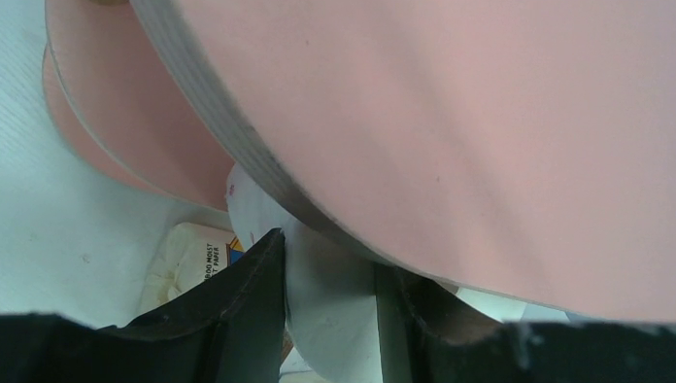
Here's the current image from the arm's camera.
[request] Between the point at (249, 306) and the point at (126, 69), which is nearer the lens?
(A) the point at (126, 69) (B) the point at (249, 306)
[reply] (B)
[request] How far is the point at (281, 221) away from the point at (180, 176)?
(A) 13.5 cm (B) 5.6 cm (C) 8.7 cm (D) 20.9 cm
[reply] (C)
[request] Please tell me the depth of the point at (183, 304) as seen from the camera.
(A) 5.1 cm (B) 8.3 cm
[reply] (B)
